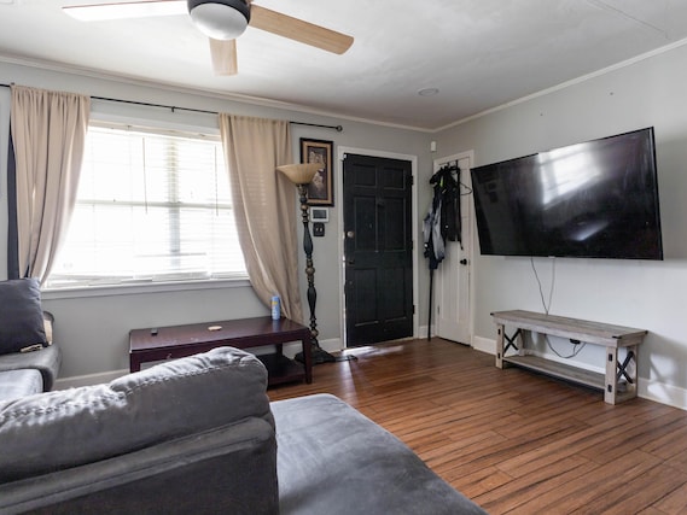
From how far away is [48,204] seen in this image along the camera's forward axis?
2772 millimetres

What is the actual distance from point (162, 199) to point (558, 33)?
126 inches

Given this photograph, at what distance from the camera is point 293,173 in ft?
11.4

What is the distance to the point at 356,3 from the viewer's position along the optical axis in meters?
2.17

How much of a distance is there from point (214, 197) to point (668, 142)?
356cm

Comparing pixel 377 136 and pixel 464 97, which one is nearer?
pixel 464 97

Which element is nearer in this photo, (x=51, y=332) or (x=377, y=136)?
(x=51, y=332)

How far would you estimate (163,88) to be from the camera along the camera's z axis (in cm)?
323

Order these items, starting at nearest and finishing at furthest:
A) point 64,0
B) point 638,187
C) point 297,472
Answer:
1. point 297,472
2. point 64,0
3. point 638,187

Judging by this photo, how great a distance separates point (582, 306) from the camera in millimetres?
3253

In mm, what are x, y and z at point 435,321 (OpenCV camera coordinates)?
(1124, 786, 4717)

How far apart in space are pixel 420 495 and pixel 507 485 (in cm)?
123

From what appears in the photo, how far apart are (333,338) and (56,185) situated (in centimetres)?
279

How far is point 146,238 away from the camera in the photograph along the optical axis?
10.6 feet

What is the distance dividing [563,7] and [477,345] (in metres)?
3.09

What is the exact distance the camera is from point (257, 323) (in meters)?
3.33

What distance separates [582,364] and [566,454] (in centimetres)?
139

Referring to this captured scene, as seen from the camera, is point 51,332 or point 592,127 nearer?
point 51,332

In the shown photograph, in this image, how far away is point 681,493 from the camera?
5.84 feet

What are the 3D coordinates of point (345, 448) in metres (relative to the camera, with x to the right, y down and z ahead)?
(0.01, 0.55, 1.11)

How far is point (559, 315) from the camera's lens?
3415 millimetres

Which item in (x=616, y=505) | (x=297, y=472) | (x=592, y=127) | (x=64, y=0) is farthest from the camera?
(x=592, y=127)

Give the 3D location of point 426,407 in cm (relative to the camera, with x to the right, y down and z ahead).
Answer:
(59, 107, 274)
